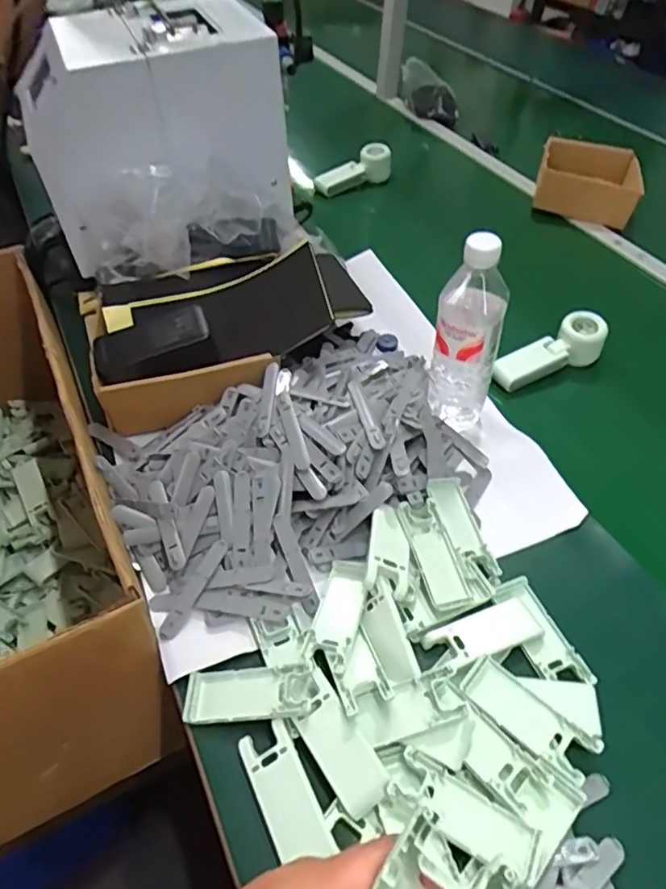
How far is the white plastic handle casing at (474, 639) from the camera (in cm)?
50.4
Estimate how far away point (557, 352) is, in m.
0.730
